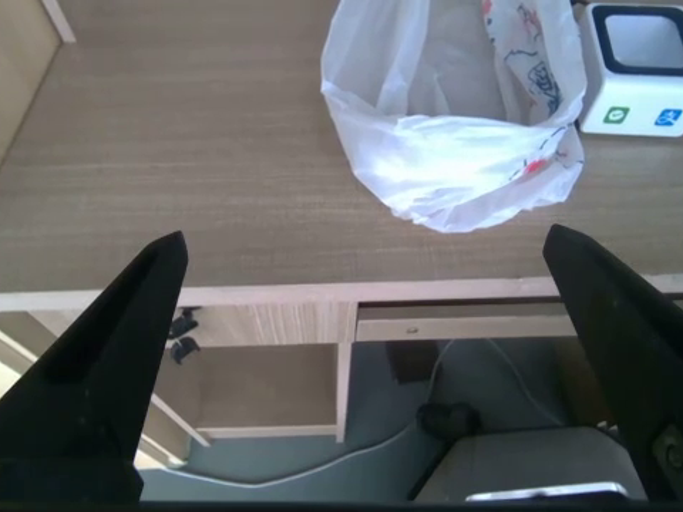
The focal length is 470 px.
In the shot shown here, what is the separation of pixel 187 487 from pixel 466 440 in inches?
20.98

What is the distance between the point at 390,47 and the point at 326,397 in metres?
0.62

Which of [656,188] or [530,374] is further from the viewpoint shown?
[530,374]

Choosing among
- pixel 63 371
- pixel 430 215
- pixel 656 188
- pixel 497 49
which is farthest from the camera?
pixel 497 49

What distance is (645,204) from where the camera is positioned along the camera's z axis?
400 mm

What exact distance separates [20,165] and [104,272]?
151 mm

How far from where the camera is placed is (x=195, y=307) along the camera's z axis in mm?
382

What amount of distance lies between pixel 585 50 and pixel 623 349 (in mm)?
419

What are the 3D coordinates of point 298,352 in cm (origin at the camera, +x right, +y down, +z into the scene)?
(-8.3, 18.7, 90.9)

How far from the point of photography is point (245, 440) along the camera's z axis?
0.92 meters

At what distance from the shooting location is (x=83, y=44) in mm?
504

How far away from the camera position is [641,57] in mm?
413

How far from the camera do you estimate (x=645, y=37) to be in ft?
1.39

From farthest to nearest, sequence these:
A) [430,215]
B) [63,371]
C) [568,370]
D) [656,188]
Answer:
[568,370], [656,188], [430,215], [63,371]

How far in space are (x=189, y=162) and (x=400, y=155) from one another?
190mm

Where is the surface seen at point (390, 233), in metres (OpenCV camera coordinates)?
(0.038, -0.016, 0.370)

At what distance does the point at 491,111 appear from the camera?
17.38 inches

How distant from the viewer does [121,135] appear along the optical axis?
424mm

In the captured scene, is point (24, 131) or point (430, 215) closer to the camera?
point (430, 215)

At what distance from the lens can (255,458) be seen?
0.90 metres

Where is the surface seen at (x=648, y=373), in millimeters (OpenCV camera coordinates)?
(57, 22, 89)

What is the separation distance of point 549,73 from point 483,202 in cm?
13.2

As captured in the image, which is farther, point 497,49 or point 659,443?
point 497,49
